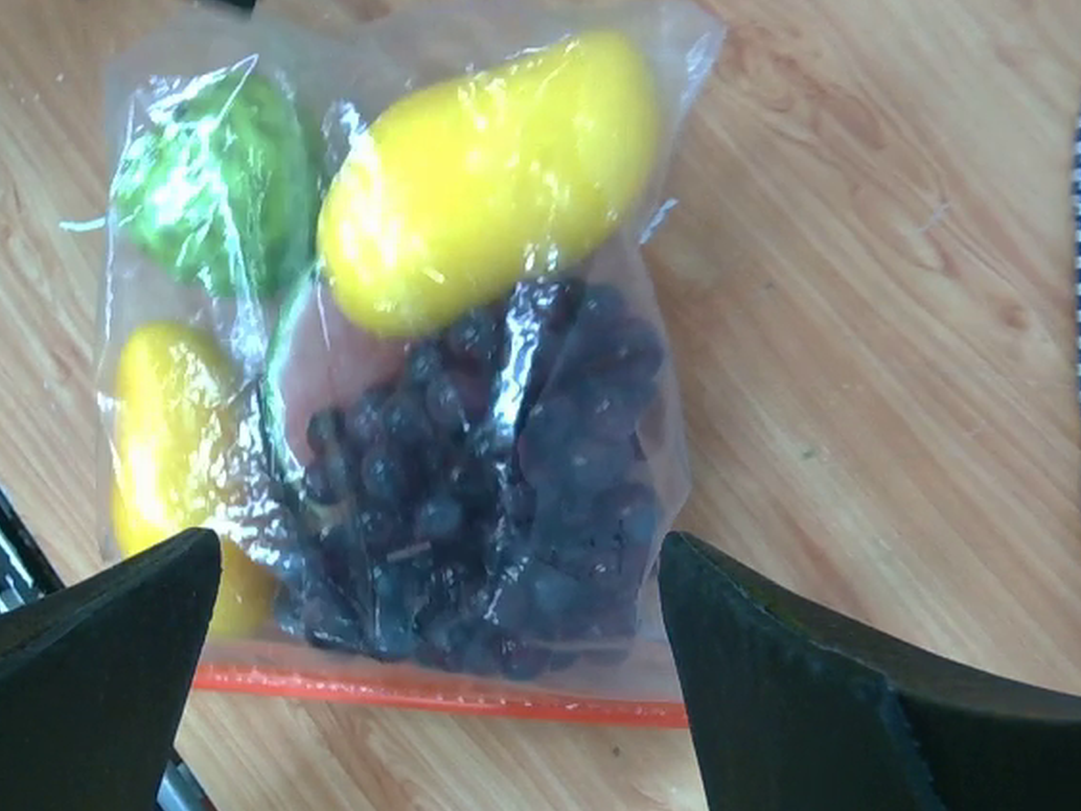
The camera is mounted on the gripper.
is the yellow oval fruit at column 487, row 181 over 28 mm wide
Yes
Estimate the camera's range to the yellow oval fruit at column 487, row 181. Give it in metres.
0.208 m
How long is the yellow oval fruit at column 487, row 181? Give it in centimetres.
11.1 cm
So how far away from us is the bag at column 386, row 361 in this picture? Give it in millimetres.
228 mm
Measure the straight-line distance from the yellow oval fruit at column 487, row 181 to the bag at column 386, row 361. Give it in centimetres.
6.0 cm
